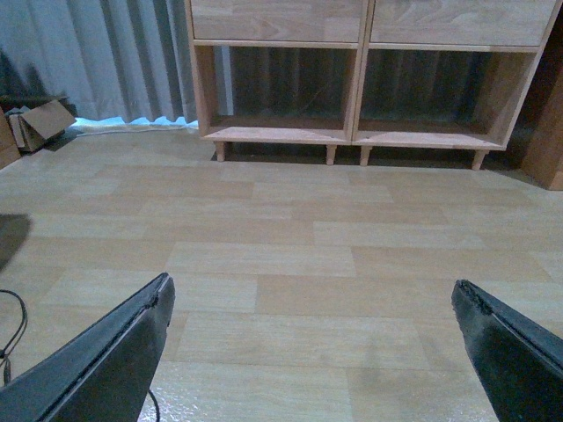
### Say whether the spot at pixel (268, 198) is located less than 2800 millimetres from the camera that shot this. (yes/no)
Yes.

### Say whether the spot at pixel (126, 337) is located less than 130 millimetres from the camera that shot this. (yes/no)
Yes.

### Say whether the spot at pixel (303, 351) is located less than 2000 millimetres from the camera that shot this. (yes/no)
Yes.

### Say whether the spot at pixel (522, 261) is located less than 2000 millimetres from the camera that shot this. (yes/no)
Yes.

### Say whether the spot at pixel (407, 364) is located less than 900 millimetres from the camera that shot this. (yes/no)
Yes.

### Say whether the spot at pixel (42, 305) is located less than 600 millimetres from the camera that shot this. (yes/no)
No.

